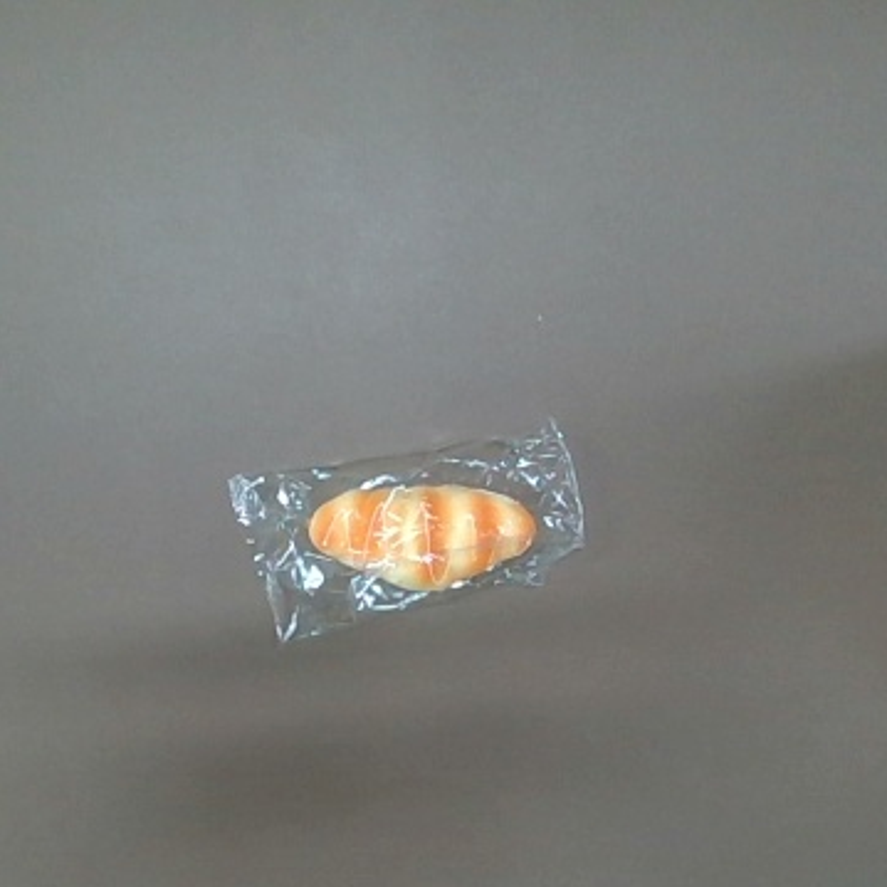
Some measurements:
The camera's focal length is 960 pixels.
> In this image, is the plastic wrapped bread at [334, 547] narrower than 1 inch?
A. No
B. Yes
A
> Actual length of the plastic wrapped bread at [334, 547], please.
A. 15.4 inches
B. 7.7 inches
B
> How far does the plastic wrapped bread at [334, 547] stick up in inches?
0.7 inches
